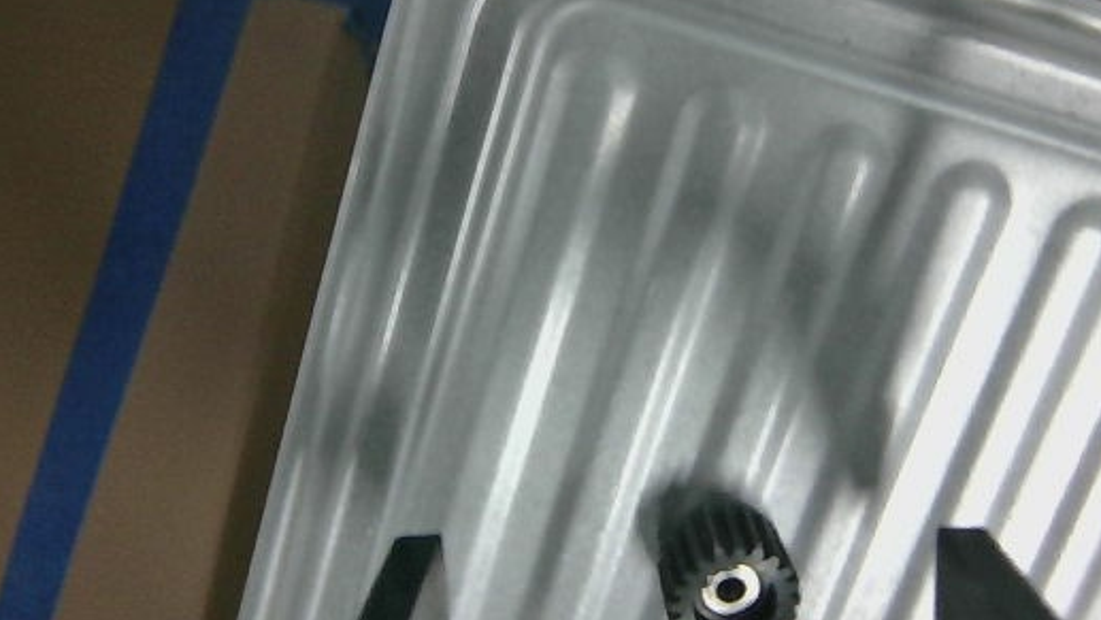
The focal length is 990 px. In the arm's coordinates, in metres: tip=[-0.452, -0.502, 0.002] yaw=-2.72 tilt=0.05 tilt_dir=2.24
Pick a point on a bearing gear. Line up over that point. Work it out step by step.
Bearing gear: at (727, 580)
Going straight down, the gripper lands at: (686, 569)
Error right in the image ≈ 0.007 m
Error up in the image ≈ -0.002 m
Image right, in the arm's axes = (cos(yaw), sin(yaw)) = (cos(-2.72), sin(-2.72)) = (-0.912, -0.409)
Image up, in the arm's axes = (-sin(yaw), cos(yaw)) = (0.409, -0.912)
Move = error right * image right + error up * image up = 0.007 * (-0.912, -0.409) + (-0.002) * (0.409, -0.912) = (-0.007, -0.001) m
New position = tip + move = (-0.452, -0.502) + (-0.007, -0.001) = (-0.459, -0.503) m
Length of the move = sqrt((-0.007)^2 + (-0.001)^2) = 0.007 m
Lined up already (within 0.02 m)? 0.007 < 0.02, so yes
